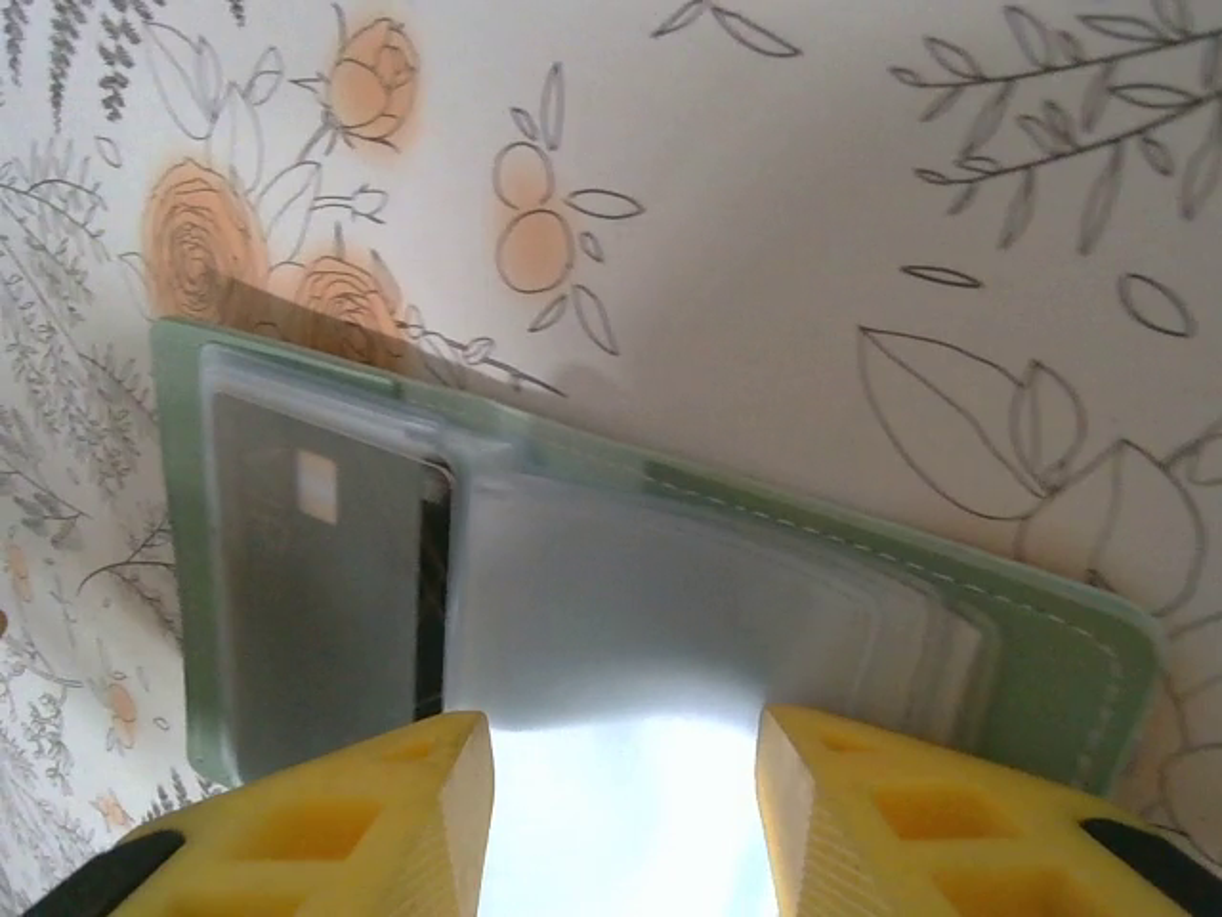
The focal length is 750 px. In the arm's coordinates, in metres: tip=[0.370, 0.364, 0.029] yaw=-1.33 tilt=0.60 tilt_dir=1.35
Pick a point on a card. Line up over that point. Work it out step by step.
Card: at (316, 593)
Where the gripper would land: (663, 707)
Offset right in the picture ~ -0.062 m
Offset up in the picture ~ 0.008 m
Picture right, in the arm's axes = (cos(yaw), sin(yaw)) = (cos(-1.33), sin(-1.33)) = (0.238, -0.971)
Picture up, in the arm's axes = (-sin(yaw), cos(yaw)) = (0.971, 0.238)
Move = offset right * picture right + offset up * picture up = -0.062 * (0.238, -0.971) + 0.008 * (0.971, 0.238) = (-0.007, 0.062) m
New position = tip + move = (0.370, 0.364) + (-0.007, 0.062) = (0.363, 0.426) m
Distance to move = sqrt((-0.007)**2 + 0.062**2) = 0.062 m
Lined up already (within 0.02 m)? 0.062 >= 0.02, so no
